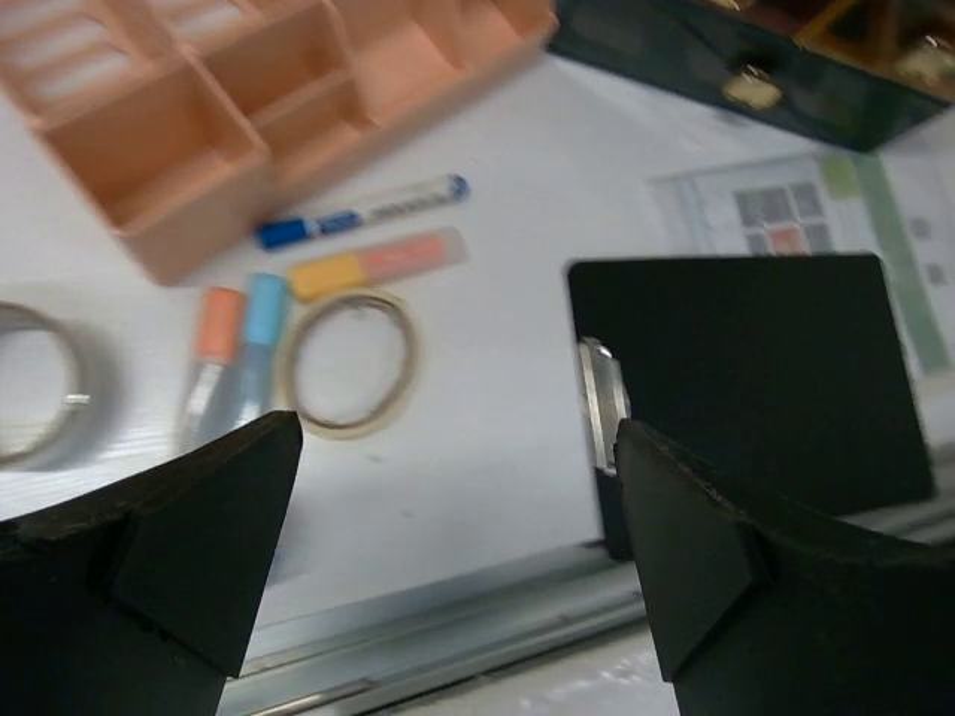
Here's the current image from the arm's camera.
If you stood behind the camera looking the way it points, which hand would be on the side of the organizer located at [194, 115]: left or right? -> left
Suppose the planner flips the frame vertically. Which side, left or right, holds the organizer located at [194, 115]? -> left
